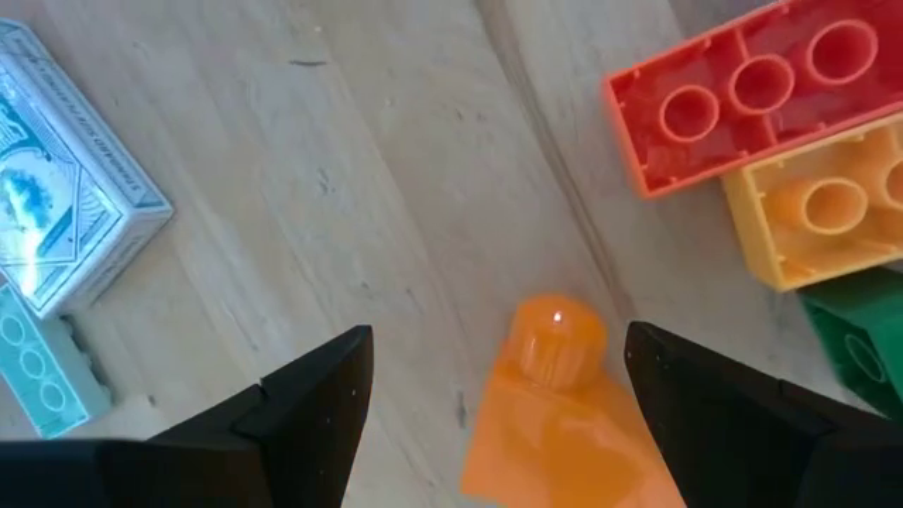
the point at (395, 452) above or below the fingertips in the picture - below
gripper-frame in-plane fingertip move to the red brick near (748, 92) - right 5.7 centimeters, then up 5.6 centimeters
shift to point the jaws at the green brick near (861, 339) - right 8.8 centimeters, then down 0.0 centimeters
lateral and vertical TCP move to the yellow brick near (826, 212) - right 7.6 centimeters, then up 3.0 centimeters
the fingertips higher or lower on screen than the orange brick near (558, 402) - higher
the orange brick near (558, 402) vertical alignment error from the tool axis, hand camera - down 2.0 centimeters
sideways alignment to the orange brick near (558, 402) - right 1.6 centimeters
